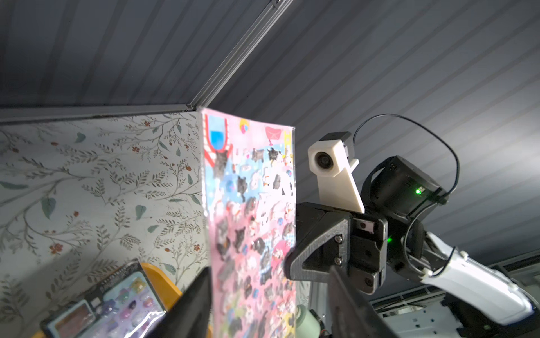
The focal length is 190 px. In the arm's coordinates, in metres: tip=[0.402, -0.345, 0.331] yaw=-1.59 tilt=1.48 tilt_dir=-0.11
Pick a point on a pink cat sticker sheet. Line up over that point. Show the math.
Pink cat sticker sheet: at (248, 186)
Where the gripper would land: (247, 288)
Offset right in the picture ≈ -0.030 m
Offset up in the picture ≈ 0.029 m
Picture right, in the arm's axes = (cos(yaw), sin(yaw)) = (cos(-1.59), sin(-1.59)) = (-0.019, -1.000)
Picture up, in the arm's axes = (-sin(yaw), cos(yaw)) = (1.000, -0.019)
Move = offset right × picture right + offset up × picture up = -0.030 × (-0.019, -1.000) + 0.029 × (1.000, -0.019) = (0.030, 0.029) m
Goal = tip + move = (0.402, -0.345) + (0.030, 0.029) = (0.432, -0.316) m
Length of the move = √(0.030² + 0.029²) = 0.042 m
Already lined up (within 0.02 m)? 0.042 ≥ 0.02, so no
